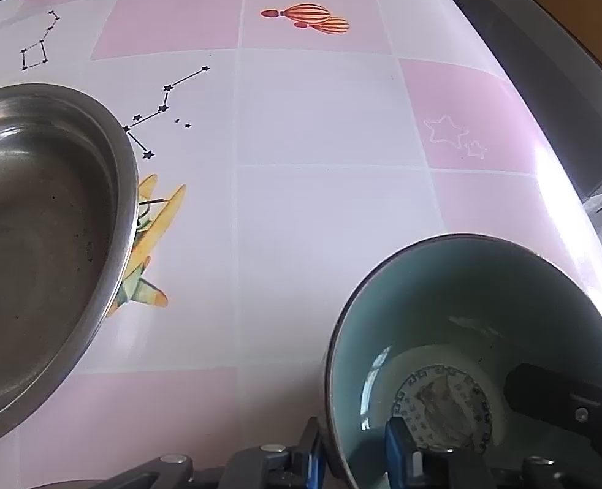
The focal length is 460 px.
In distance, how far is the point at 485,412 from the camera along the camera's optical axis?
164mm

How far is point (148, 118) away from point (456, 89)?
0.636ft

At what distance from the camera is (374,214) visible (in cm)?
22.4

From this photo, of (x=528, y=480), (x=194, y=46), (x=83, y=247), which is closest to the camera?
(x=528, y=480)

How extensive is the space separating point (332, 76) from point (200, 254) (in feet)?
0.470

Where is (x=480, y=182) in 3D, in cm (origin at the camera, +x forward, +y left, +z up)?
(24.4, -10.0, 3.7)

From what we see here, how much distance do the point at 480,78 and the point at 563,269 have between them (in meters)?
0.153

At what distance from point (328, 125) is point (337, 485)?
0.603ft

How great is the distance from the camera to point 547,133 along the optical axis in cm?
61.6

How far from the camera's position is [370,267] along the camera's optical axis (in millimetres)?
209

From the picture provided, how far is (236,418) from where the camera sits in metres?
0.170

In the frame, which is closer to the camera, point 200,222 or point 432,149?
point 200,222

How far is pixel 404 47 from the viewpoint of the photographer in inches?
11.76

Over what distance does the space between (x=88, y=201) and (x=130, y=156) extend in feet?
0.143

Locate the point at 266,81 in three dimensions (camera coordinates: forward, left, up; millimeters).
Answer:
(264, 22, 99)

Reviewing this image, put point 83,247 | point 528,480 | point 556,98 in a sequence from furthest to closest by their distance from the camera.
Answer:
1. point 556,98
2. point 83,247
3. point 528,480

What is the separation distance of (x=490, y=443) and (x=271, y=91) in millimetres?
218

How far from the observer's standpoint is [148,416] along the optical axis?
16.7cm

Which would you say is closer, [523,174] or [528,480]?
[528,480]

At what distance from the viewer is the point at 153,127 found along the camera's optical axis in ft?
0.786

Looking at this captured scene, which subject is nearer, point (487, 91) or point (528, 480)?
point (528, 480)

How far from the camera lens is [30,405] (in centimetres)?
12.2

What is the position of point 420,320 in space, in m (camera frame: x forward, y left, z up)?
(0.167, -0.045, -0.028)
